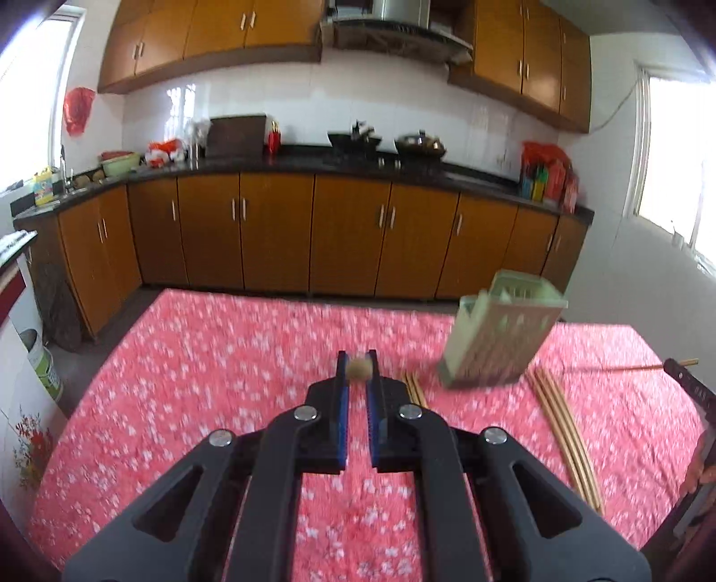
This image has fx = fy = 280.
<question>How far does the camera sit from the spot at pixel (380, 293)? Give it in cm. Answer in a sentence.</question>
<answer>It's about 160 cm away.</answer>
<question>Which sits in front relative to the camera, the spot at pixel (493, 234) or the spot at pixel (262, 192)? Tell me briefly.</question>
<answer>Closer: the spot at pixel (262, 192)</answer>
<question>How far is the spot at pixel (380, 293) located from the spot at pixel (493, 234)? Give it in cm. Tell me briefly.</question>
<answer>Roughly 77 cm.</answer>
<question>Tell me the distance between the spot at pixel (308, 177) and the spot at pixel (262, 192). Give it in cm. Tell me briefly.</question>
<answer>Estimated: 24 cm.</answer>
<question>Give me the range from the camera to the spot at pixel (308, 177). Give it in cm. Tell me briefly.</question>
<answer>Looks like 122 cm.</answer>
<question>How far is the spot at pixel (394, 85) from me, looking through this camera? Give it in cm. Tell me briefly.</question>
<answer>Estimated at 144 cm.</answer>
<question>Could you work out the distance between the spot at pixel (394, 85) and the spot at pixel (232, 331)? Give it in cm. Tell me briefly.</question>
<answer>Close to 185 cm.</answer>
